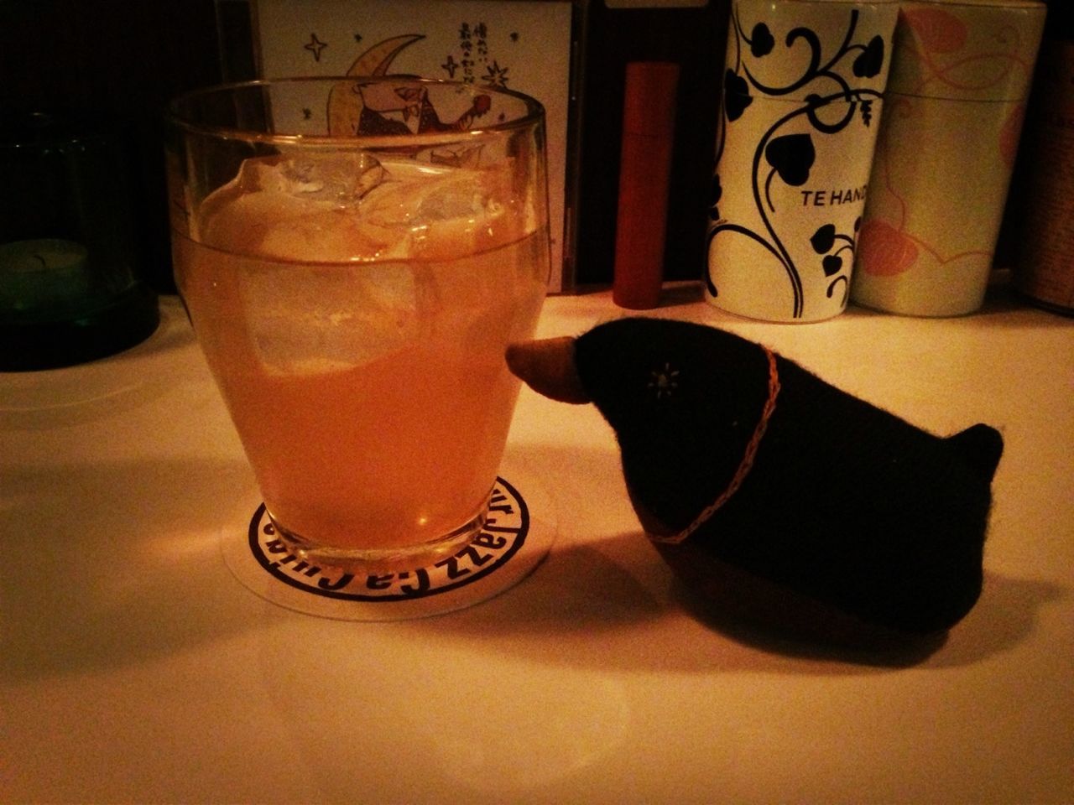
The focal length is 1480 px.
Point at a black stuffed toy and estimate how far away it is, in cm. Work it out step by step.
Pixel: (783, 478)
Edge pixels: (517, 345), (981, 585)
Apparent size = √((981 − 517)² + (585 − 345)²) = 522 px
Actual size ≈ 11.6 cm
Depth = focal length × actual size / apparent size = 1480 × 11.6 / 522 = 32.9 cm
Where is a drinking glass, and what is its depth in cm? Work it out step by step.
Pixel: (364, 295)
Edge pixels: (338, 80), (394, 566)
Apparent size = √((394 − 338)² + (566 − 80)²) = 489 px
Actual size ≈ 11.5 cm
Depth = focal length × actual size / apparent size = 1480 × 11.5 / 489 = 34.8 cm
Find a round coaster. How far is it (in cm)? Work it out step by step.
Pixel: (394, 590)
Edge pixels: (237, 578), (552, 542)
Apparent size = √((552 − 237)² + (578 − 542)²) = 317 px
Actual size ≈ 7.9 cm
Depth = focal length × actual size / apparent size = 1480 × 7.9 / 317 = 36.9 cm
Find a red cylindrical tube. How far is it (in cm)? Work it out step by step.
Pixel: (644, 181)
Edge pixels: (636, 309), (653, 61)
Apparent size = √((653 − 636)² + (309 − 61)²) = 249 px
Actual size ≈ 8.9 cm
Depth = focal length × actual size / apparent size = 1480 × 8.9 / 249 = 52.9 cm
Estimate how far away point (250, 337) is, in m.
0.341
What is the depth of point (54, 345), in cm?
48.3
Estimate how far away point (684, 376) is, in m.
0.328
